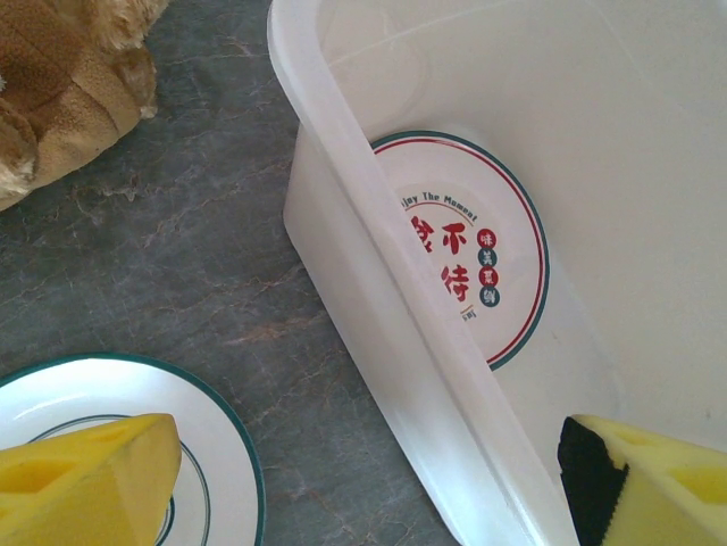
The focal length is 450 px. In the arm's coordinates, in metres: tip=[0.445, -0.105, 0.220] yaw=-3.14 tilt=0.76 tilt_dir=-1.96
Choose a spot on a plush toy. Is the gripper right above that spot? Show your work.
Plush toy: at (76, 65)
Spot straight below the gripper: (258, 403)
Offset right in the picture ≈ -0.102 m
Offset up in the picture ≈ 0.158 m
Picture right, in the arm's axes = (cos(yaw), sin(yaw)) = (cos(-3.14), sin(-3.14)) = (-1.000, -0.002)
Picture up, in the arm's axes = (-sin(yaw), cos(yaw)) = (0.002, -1.000)
Move = offset right × picture right + offset up × picture up = -0.102 × (-1.000, -0.002) + 0.158 × (0.002, -1.000) = (0.102, -0.158) m
Target = tip + move = (0.445, -0.105) + (0.102, -0.158) = (0.547, -0.263) m
Distance to move = √(0.102² + (-0.158)²) = 0.188 m
Lined up (within 0.02 m)? 0.188 ≥ 0.02, so no
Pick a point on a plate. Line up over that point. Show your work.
Plate: at (473, 216)
Spot straight below the gripper: (258, 403)
Offset right in the picture ≈ 0.153 m
Offset up in the picture ≈ 0.136 m
Picture right, in the arm's axes = (cos(yaw), sin(yaw)) = (cos(-3.14), sin(-3.14)) = (-1.000, -0.002)
Picture up, in the arm's axes = (-sin(yaw), cos(yaw)) = (0.002, -1.000)
Move = offset right × picture right + offset up × picture up = 0.153 × (-1.000, -0.002) + 0.136 × (0.002, -1.000) = (-0.153, -0.136) m
Target = tip + move = (0.445, -0.105) + (-0.153, -0.136) = (0.292, -0.241) m
Distance to move = √((-0.153)² + (-0.136)²) = 0.205 m
Lined up before the move (within 0.02 m)? 0.205 ≥ 0.02, so no
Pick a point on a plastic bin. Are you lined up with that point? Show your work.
Plastic bin: at (596, 97)
Spot straight below the gripper: (258, 403)
Offset right in the picture ≈ 0.193 m
Offset up in the picture ≈ 0.189 m
Picture right, in the arm's axes = (cos(yaw), sin(yaw)) = (cos(-3.14), sin(-3.14)) = (-1.000, -0.002)
Picture up, in the arm's axes = (-sin(yaw), cos(yaw)) = (0.002, -1.000)
Move = offset right × picture right + offset up × picture up = 0.193 × (-1.000, -0.002) + 0.189 × (0.002, -1.000) = (-0.193, -0.189) m
Target = tip + move = (0.445, -0.105) + (-0.193, -0.189) = (0.252, -0.294) m
Distance to move = √((-0.193)² + (-0.189)²) = 0.270 m
Lined up (within 0.02 m)? 0.270 ≥ 0.02, so no
